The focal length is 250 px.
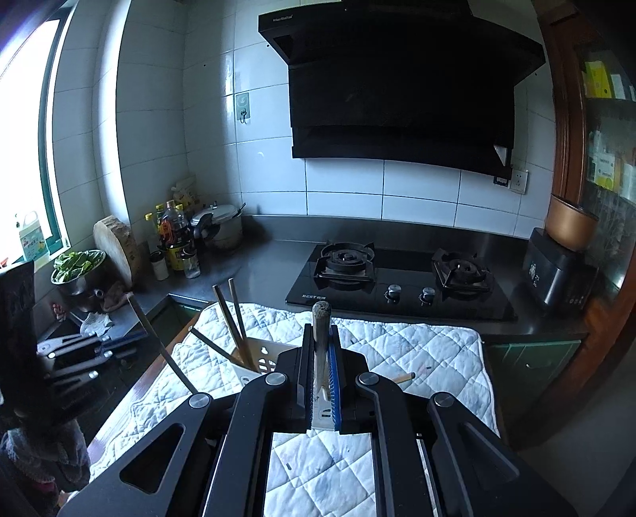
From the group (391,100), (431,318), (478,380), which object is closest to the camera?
(478,380)

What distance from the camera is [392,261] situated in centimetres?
91.1

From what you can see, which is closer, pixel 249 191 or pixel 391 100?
pixel 391 100

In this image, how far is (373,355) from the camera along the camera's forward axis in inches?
19.40

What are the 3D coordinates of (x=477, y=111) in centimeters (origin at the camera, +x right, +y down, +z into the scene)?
(57.9, -57.4, 60.3)

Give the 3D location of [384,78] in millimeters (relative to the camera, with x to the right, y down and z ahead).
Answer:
(236, -669, 634)

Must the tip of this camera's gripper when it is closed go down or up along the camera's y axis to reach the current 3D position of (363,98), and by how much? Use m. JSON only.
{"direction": "up", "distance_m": 0.643}

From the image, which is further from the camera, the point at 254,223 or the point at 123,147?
the point at 254,223

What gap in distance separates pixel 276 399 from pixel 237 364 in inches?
11.02

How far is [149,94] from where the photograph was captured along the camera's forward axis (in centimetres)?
68.5

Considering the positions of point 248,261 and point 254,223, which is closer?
point 248,261

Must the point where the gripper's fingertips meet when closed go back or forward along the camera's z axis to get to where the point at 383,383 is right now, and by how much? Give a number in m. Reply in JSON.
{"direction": "back", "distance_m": 0.058}

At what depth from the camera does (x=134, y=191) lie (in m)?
0.780

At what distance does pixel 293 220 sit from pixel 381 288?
515 millimetres

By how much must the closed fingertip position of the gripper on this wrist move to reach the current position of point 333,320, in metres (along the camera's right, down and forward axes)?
(0.041, 0.089, 0.480)

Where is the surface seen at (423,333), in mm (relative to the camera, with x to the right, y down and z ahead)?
(255, 149, 536)

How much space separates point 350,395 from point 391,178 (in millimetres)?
971

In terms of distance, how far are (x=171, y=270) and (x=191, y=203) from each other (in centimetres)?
36.9

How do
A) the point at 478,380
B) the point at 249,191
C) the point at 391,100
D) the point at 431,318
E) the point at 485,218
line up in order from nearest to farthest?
the point at 478,380 < the point at 431,318 < the point at 391,100 < the point at 485,218 < the point at 249,191

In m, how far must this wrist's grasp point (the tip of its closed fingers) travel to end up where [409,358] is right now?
0.424

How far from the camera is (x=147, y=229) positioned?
86.7 cm

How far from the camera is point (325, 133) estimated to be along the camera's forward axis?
2.697ft

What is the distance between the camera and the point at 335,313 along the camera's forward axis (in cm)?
66.4

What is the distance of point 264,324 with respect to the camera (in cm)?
59.6

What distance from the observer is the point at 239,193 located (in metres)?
1.091

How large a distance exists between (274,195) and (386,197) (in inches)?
19.28

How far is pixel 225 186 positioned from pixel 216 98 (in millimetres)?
456
